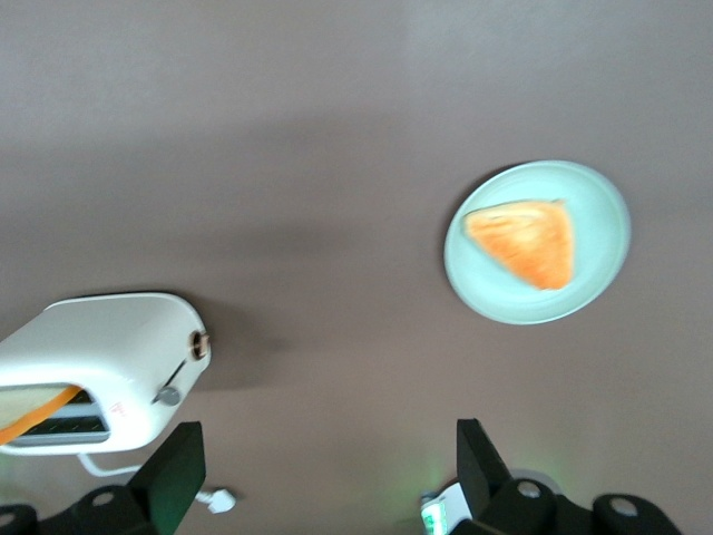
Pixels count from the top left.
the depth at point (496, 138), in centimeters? 46.6
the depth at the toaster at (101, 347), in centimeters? 44.5
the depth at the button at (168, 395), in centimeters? 46.1
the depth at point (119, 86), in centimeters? 47.0
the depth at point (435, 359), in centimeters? 58.7
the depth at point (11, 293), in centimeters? 58.8
